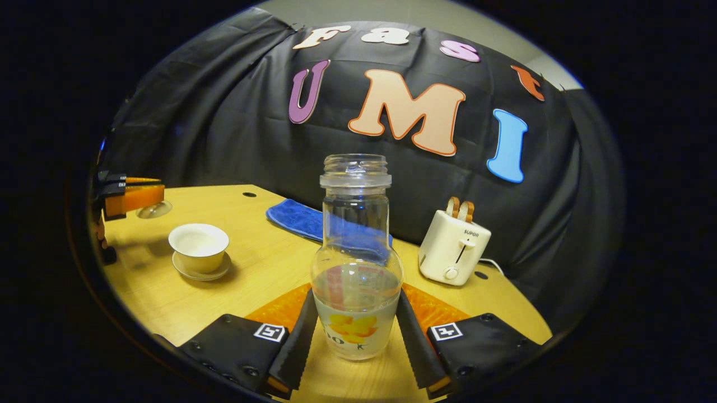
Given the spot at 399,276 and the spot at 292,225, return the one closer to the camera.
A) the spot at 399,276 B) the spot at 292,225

A

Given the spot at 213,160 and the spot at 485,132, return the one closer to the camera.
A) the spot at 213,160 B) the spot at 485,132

B

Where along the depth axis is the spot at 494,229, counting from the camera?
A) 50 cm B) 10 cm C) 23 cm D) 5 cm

A

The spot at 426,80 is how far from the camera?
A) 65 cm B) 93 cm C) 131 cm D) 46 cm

D

